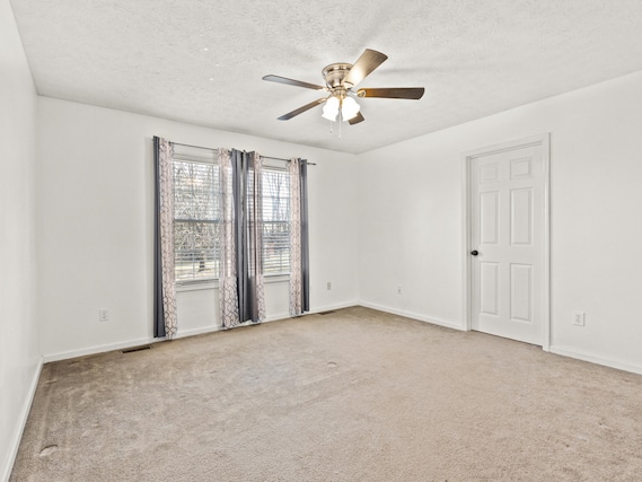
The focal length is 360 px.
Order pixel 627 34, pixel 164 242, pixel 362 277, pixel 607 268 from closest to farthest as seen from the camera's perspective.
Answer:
pixel 627 34, pixel 607 268, pixel 164 242, pixel 362 277

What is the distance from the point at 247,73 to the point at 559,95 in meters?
2.98

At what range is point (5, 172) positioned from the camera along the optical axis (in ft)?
6.27

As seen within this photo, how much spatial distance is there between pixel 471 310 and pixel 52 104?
5051mm

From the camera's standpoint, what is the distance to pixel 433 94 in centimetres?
349

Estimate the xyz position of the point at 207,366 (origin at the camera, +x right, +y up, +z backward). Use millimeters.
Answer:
(-1051, -1154, -3282)

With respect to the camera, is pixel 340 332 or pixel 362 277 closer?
pixel 340 332

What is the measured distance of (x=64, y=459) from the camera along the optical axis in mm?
1920

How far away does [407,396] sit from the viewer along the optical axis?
2.66 meters

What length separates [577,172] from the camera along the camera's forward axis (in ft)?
11.3

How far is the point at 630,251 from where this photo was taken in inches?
123

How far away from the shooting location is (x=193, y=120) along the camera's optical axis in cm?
411

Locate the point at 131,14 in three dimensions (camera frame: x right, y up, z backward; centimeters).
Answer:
(-116, 139, -217)

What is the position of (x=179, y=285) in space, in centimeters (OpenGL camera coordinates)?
(-165, -52, -416)

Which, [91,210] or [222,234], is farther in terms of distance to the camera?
[222,234]

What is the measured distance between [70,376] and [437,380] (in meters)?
3.09

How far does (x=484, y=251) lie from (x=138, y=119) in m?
4.24

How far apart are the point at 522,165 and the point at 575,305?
153cm

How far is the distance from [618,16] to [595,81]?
1130mm

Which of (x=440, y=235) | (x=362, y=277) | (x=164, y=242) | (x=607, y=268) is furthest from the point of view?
(x=362, y=277)

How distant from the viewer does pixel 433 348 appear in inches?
149

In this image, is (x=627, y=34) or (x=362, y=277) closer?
(x=627, y=34)

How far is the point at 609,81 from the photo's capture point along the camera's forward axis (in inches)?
127
